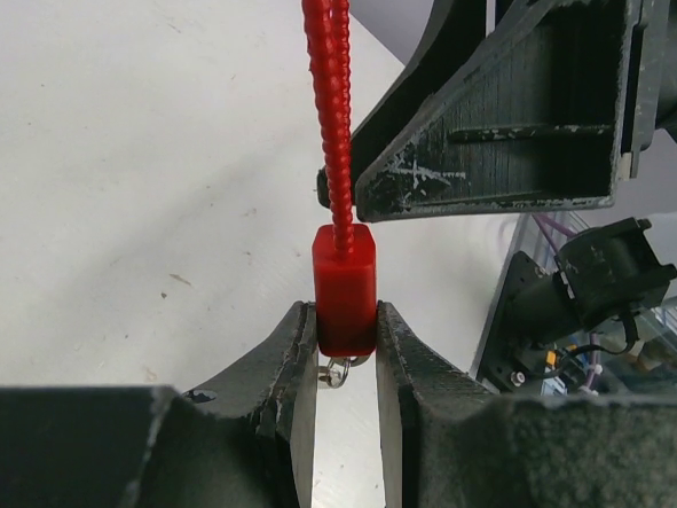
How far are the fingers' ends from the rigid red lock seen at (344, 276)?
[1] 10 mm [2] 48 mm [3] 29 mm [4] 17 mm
3
